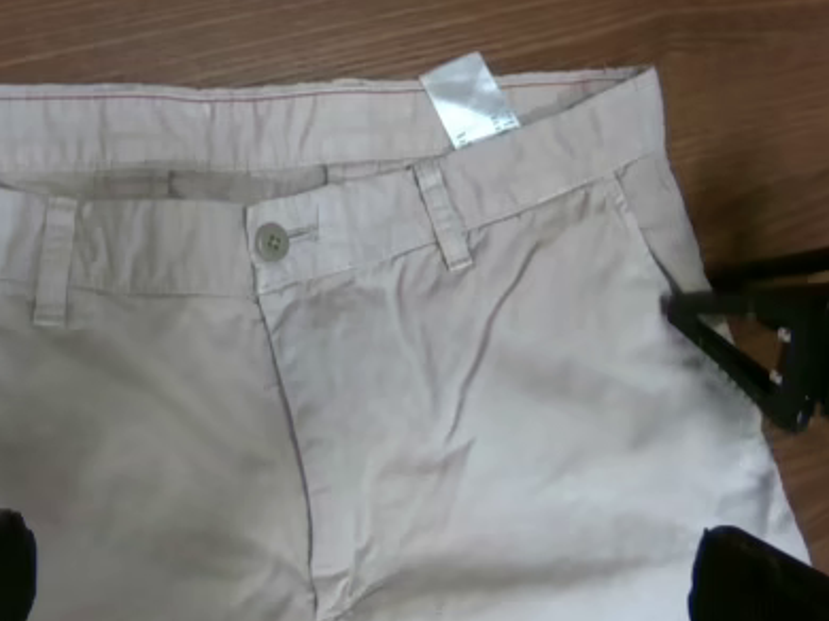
For my lab report, what is the width of the white label?
Answer: 3.4 cm
Estimate the distance between the camera and the white label.
Answer: 34.8 cm
Based on this photo, what's the distance between the shorts near (245, 332) and the white label near (477, 113)?
Answer: 15.8 cm
